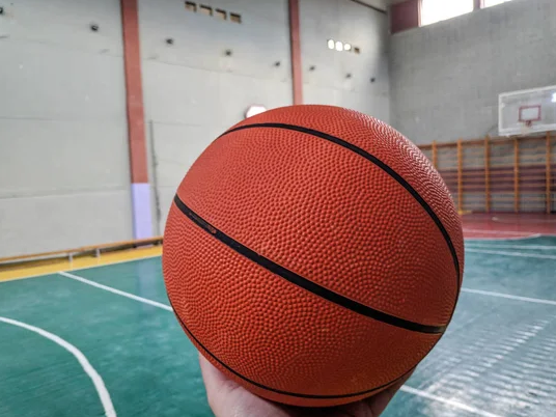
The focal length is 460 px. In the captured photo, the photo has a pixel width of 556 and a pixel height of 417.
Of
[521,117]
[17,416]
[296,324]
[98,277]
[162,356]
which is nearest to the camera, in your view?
[296,324]

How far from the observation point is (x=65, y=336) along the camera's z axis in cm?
333

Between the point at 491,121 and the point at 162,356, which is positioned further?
the point at 491,121

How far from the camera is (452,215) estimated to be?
4.22 ft

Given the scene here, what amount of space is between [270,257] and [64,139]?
22.9 feet

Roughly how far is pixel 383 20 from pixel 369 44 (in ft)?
3.74

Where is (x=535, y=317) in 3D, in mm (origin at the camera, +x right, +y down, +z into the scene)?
(1859, 789, 3297)

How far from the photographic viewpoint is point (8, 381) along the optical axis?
2599mm

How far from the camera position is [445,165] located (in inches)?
501

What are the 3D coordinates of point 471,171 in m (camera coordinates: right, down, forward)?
(5.15, -0.98, 12.23)

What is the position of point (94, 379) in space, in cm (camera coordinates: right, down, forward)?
(-104, 97, 258)

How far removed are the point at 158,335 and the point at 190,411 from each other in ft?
3.87

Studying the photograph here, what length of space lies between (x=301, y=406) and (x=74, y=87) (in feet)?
23.5

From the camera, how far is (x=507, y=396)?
2.20 metres

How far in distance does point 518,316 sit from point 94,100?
22.0 ft

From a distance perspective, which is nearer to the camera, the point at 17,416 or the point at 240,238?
the point at 240,238

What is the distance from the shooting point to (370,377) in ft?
3.72

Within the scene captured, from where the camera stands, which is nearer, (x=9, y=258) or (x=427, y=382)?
(x=427, y=382)

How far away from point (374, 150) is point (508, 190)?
11.9 m

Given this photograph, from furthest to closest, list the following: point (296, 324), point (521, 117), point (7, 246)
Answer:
point (521, 117) > point (7, 246) > point (296, 324)

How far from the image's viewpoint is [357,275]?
1020 mm

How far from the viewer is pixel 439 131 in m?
12.6

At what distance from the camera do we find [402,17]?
13191 mm
